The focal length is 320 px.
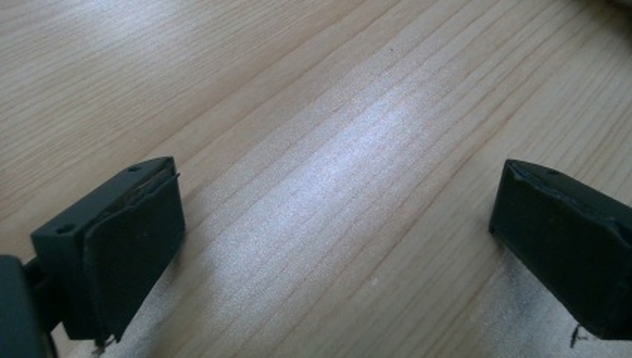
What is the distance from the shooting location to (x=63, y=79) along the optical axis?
11.8 centimetres

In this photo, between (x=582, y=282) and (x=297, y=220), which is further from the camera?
(x=297, y=220)

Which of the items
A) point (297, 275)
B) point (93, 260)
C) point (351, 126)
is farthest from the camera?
point (351, 126)

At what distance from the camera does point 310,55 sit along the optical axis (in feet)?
0.414

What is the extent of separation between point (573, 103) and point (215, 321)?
0.146 meters

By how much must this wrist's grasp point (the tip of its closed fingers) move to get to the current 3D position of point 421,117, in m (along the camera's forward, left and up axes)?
(0.005, -0.028, 0.024)

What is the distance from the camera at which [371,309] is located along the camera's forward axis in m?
0.091

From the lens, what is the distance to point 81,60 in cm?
12.1

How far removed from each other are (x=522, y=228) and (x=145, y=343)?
0.327ft

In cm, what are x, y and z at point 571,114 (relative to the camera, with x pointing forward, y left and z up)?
(12.0, -9.5, 2.4)

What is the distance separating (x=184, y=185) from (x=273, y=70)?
5.4 centimetres

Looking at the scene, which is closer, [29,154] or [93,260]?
[93,260]

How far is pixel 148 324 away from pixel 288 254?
0.042 meters

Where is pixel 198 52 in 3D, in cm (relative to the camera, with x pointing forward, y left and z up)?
(12.5, 4.5, 4.9)

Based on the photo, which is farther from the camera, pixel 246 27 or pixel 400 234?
pixel 246 27

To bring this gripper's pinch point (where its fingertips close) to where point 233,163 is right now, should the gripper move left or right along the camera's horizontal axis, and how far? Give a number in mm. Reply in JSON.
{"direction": "left", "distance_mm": 37}

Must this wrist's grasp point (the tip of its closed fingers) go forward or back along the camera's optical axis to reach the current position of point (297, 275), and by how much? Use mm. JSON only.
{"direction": "back", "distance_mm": 18}

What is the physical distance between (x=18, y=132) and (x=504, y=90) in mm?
174

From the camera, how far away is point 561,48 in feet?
0.428

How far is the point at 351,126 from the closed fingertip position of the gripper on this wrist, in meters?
0.021

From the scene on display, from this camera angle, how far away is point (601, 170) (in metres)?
0.111

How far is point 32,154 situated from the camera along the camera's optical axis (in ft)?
0.346

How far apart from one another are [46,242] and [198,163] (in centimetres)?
5.6

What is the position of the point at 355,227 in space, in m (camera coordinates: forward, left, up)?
(0.100, -0.012, -0.015)

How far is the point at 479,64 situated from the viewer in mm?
127

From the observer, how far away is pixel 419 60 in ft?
0.418

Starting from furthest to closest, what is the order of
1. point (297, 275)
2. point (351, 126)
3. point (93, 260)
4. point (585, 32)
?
point (585, 32), point (351, 126), point (297, 275), point (93, 260)
